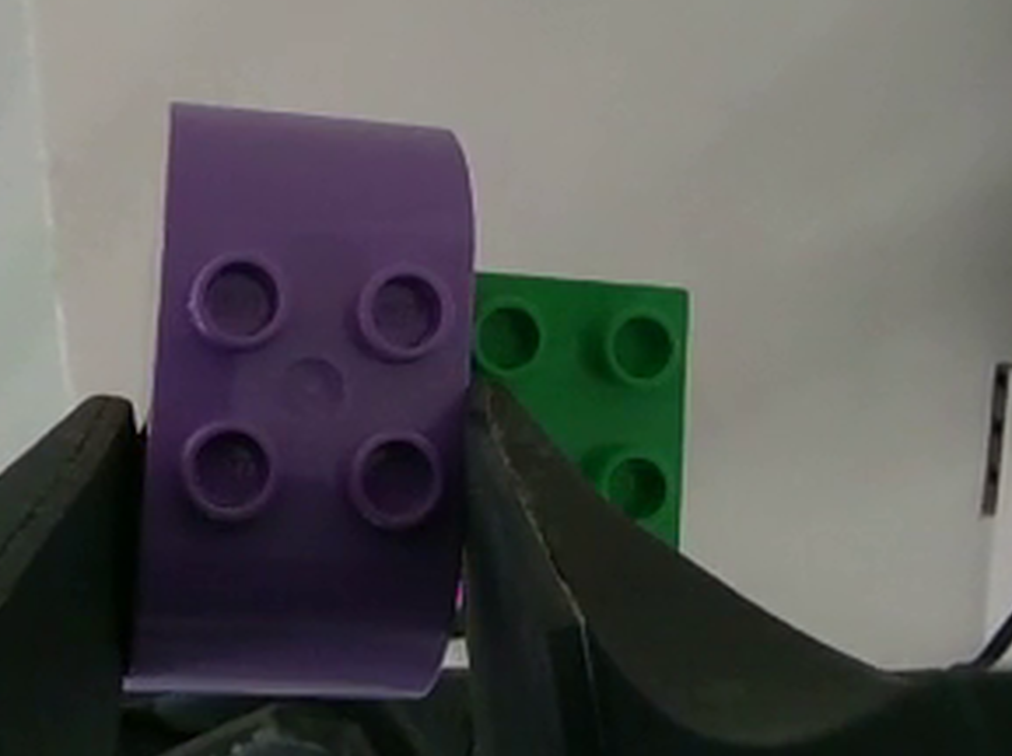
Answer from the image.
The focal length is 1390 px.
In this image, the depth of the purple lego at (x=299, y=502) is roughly 13cm.
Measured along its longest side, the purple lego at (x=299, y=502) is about 6cm.
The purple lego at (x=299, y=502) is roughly 3cm across.
